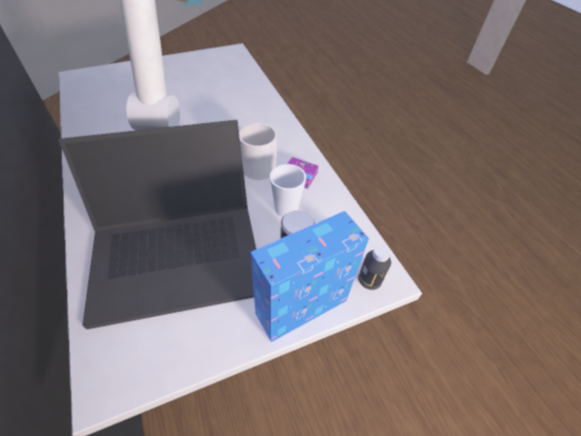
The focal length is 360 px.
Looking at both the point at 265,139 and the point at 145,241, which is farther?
the point at 265,139

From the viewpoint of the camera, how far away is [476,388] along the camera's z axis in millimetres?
1411

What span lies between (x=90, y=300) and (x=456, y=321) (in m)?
1.48

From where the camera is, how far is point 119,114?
1064 mm

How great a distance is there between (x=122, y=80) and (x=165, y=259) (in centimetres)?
76.8

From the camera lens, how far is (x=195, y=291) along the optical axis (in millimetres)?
692

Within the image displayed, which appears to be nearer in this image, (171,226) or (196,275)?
(196,275)

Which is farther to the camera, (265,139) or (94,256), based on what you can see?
(265,139)

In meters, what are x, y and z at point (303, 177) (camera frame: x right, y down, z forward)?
(0.028, -0.088, 0.784)

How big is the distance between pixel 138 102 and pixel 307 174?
415mm

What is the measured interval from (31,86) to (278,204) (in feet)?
3.30

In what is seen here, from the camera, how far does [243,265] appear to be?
73.3 centimetres

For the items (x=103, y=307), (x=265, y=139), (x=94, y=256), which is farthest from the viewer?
(x=265, y=139)

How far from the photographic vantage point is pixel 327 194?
89.1 centimetres

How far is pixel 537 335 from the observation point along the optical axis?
1562 mm

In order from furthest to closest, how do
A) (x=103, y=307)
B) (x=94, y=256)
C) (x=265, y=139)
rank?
(x=265, y=139) > (x=94, y=256) > (x=103, y=307)

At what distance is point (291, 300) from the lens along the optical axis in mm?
558

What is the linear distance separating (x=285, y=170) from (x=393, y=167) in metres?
1.58

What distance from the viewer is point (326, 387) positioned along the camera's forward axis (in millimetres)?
1387

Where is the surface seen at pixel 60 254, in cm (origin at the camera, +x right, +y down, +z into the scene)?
(-64.4, 10.2, 98.3)

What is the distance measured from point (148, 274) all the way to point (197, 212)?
0.574ft

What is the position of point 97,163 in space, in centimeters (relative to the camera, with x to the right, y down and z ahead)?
(-38.5, -10.9, 70.2)

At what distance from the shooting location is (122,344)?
632mm
